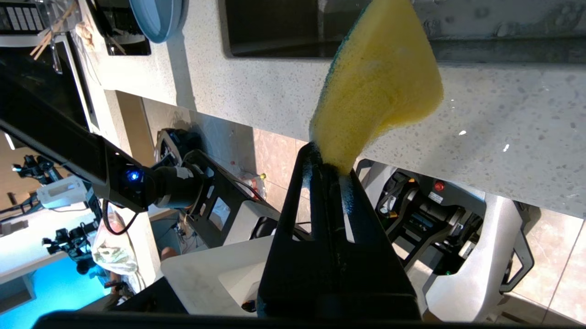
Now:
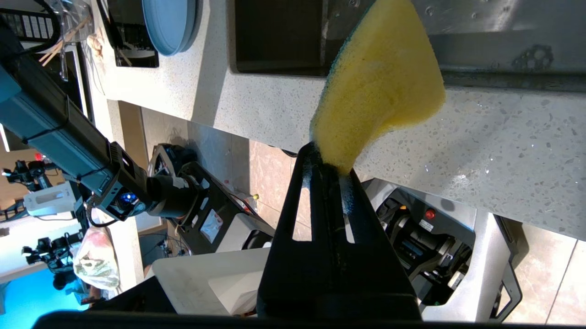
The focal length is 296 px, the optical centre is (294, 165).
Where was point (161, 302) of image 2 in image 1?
[172, 302]
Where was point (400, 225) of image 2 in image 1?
[409, 198]
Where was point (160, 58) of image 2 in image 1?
[152, 45]
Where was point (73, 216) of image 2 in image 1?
[86, 206]
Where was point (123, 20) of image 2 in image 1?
[111, 4]
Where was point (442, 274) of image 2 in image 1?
[453, 243]
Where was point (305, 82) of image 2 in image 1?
[303, 65]
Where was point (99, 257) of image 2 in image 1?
[115, 245]
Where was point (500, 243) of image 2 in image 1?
[512, 211]
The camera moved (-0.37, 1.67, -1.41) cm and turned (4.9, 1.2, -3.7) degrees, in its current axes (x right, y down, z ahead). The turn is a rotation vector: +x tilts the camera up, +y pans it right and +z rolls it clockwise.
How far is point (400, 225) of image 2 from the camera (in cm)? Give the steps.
In image 1: (409, 198)
Lens distortion: small
With the camera's turn undone = (409, 198) rotated by (-4.9, -1.2, 3.7) degrees = (400, 231)
Disparity in y = 231 − 225 = 6 px, too small to triangulate
Depth ≈ 103.1 cm
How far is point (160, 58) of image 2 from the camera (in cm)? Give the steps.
In image 1: (152, 45)
Lens distortion: small
With the camera's turn undone = (152, 45) rotated by (-4.9, -1.2, 3.7) degrees = (156, 64)
Disparity in y = 64 − 58 = 6 px, too small to triangulate
Depth ≈ 65.2 cm
